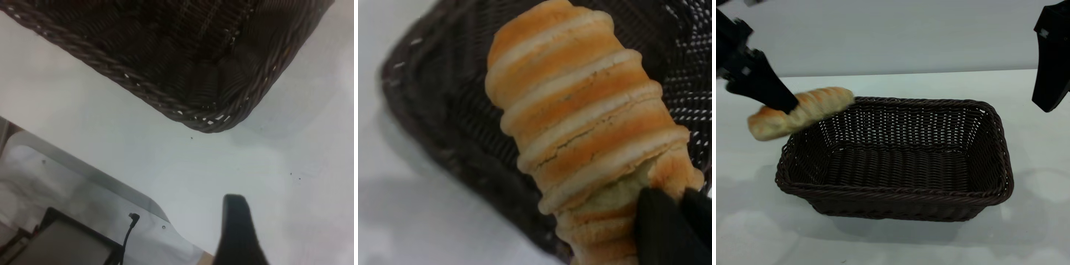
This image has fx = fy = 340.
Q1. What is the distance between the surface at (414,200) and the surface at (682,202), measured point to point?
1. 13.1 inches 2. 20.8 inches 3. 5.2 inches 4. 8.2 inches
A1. 4

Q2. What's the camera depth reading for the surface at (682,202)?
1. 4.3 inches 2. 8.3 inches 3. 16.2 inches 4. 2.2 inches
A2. 1

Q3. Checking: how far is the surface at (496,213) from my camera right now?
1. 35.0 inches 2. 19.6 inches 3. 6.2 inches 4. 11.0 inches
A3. 4

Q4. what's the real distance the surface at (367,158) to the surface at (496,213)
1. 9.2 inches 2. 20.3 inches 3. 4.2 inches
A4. 3

